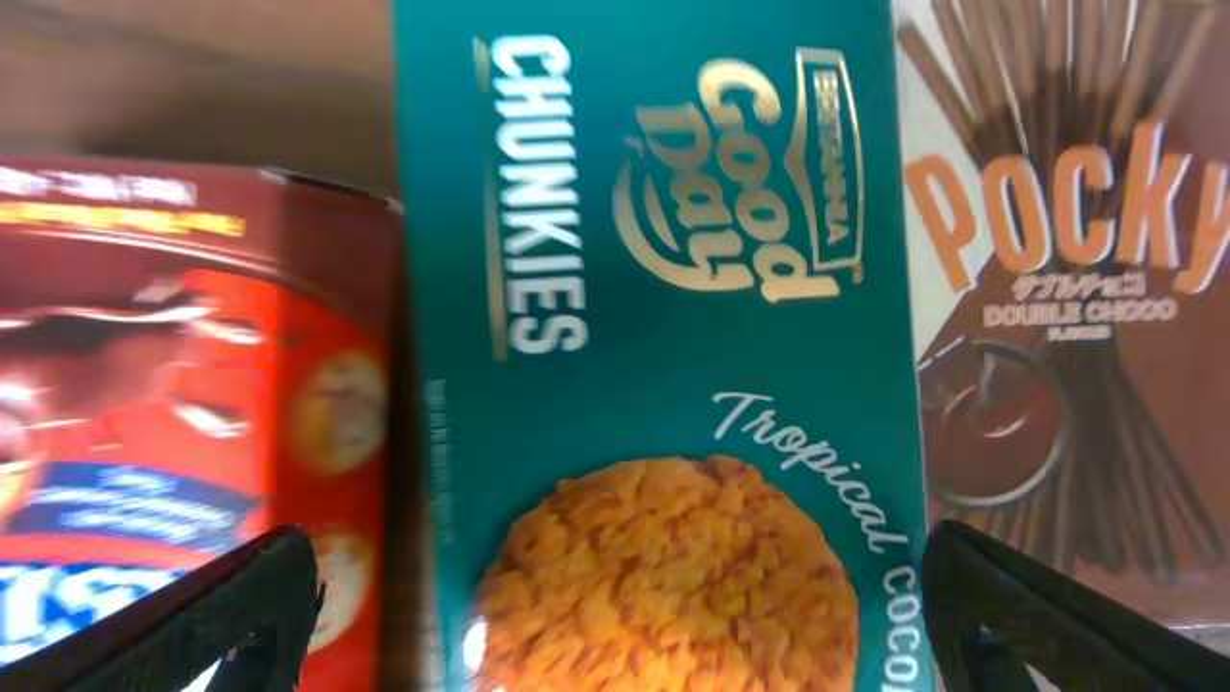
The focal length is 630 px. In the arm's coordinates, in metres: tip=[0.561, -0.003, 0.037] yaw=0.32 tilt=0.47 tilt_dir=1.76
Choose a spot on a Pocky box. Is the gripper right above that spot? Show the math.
Pocky box: pixel (1077, 289)
Going straight down, the gripper lands at: (608, 572)
Error right in the image ≈ 0.090 m
Error up in the image ≈ 0.046 m
Image right, in the arm's axes = (cos(yaw), sin(yaw)) = (cos(0.32), sin(0.32)) = (0.949, 0.315)
Image up, in the arm's axes = (-sin(yaw), cos(yaw)) = (-0.315, 0.949)
Move = error right × image right + error up × image up = 0.090 × (0.949, 0.315) + 0.046 × (-0.315, 0.949) = (0.071, 0.072) m
Goal = tip + move = (0.561, -0.003) + (0.071, 0.072) = (0.632, 0.069) m
Distance to move = √(0.071² + 0.072²) = 0.101 m
Lined up (within 0.02 m)? 0.101 ≥ 0.02, so no
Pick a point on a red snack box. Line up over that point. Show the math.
Red snack box: pixel (195, 387)
Going straight down, the gripper lands at: (608, 572)
Error right in the image ≈ -0.061 m
Error up in the image ≈ 0.028 m
Image right, in the arm's axes = (cos(yaw), sin(yaw)) = (cos(0.32), sin(0.32)) = (0.949, 0.315)
Image up, in the arm's axes = (-sin(yaw), cos(yaw)) = (-0.315, 0.949)
Move = error right × image right + error up × image up = -0.061 × (0.949, 0.315) + 0.028 × (-0.315, 0.949) = (-0.067, 0.007) m
Goal = tip + move = (0.561, -0.003) + (-0.067, 0.007) = (0.494, 0.004) m
Distance to move = √((-0.067)² + 0.007²) = 0.067 m
Lined up to begin with (within 0.02 m)? 0.067 ≥ 0.02, so no
